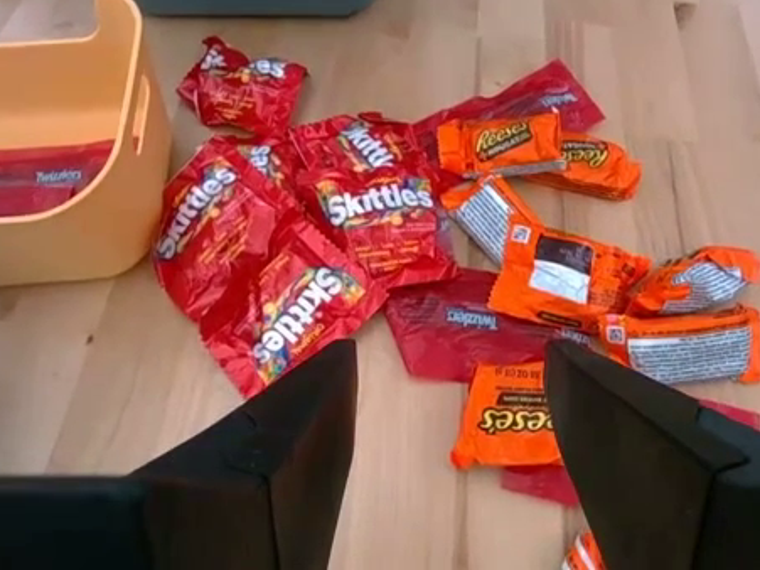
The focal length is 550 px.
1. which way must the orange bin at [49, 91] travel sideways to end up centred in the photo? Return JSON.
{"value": "right"}
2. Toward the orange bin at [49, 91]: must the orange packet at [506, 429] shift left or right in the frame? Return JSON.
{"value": "left"}
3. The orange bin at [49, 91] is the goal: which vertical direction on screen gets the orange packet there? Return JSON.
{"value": "up"}
